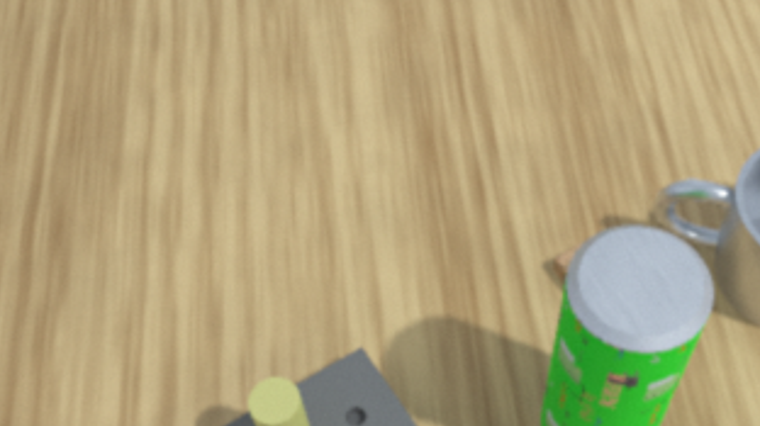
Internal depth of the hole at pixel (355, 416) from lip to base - 0.006 metres
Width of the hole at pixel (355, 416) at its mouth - 0.009 metres
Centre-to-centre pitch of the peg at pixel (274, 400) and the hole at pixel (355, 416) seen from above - 0.031 metres
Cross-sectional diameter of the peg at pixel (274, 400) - 0.021 metres
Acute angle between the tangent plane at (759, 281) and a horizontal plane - 88°
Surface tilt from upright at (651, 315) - 90°
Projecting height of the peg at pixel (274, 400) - 0.035 metres
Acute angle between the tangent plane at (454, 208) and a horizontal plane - 0°
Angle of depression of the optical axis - 55°
